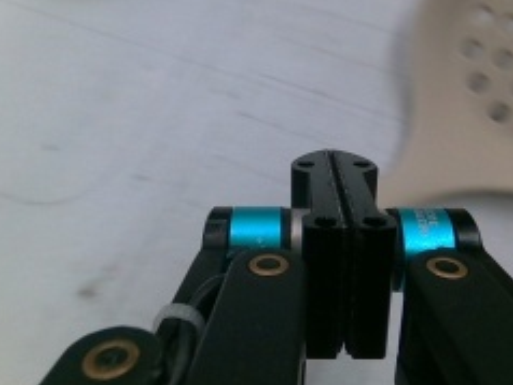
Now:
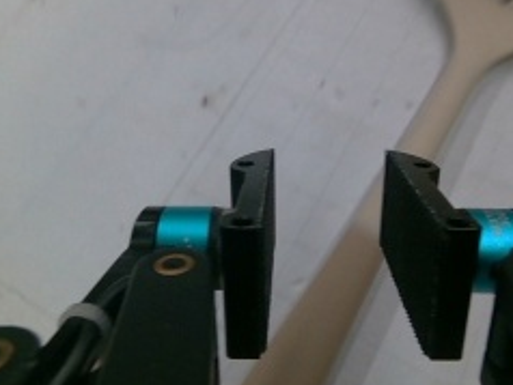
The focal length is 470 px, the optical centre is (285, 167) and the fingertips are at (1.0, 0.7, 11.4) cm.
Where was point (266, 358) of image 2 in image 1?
out of view
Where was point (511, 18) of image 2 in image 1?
[495, 139]
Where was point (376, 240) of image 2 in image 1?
out of view
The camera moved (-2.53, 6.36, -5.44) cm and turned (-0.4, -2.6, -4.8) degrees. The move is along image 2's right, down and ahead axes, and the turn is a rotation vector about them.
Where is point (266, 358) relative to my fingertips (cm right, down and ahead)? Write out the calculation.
Match in image 1: out of view, so can't triangulate
Depth by eye ≈ 16.1 cm
Right of the camera = (x − centre x) × depth / focal length = (266 − 285) × 16.1 / 470 = -0.7 cm
Down from the camera = (y − centre y) × depth / focal length = (358 − 167) × 16.1 / 470 = 6.5 cm
Offset = (right, down, depth) − fingertips = (-0.7, 6.5, 16.1) − (1.0, 0.7, 11.4) = (-1.7, 5.8, 4.7) cm
Would the fingertips close on that exact spot? no
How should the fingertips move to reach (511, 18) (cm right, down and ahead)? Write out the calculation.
Match in image 1: (495, 139)
Lens distortion: small
With the camera's turn undone = (495, 139) rotated by (0.4, 2.6, 4.8) degrees = (523, 154)
Disparity in y = 154 − 18 = 136 px
Pixels from centre = 154 − 167 = -13 px
Depth = (focal length × move down − pixels from centre × move ahead) / disparity = (470 × 6.36 − (-13) × (-5.44)) / 136 = (2989.2 − 70.72) / 136 = 2918.48 / 136 = 21.5 cm
Right of the camera ≈ 10.5 cm
Down from the camera ≈ -6.9 cm
Offset = (right, down, depth) − fingertips = (10.5, -6.9, 21.5) − (1.0, 0.7, 11.4) = (9.5, -7.6, 10.1) cm
Would the fingertips close on that exact spot? no
